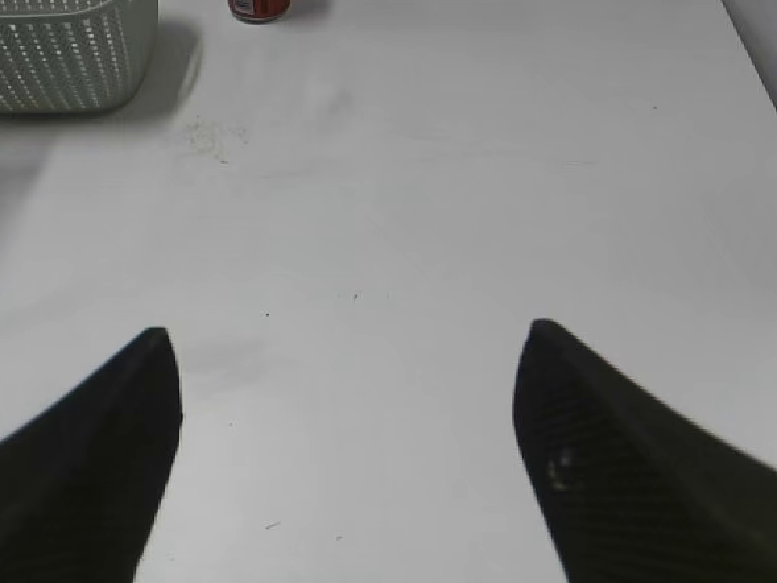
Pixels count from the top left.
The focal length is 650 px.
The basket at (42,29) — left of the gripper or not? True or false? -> true
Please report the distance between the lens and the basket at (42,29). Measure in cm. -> ~40.3 cm
